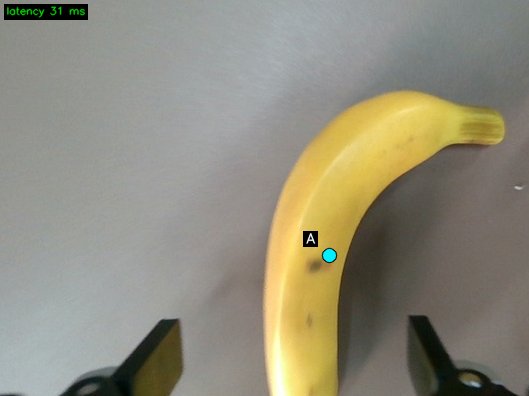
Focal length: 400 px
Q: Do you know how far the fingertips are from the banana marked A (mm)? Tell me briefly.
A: About 33 mm straight-line.
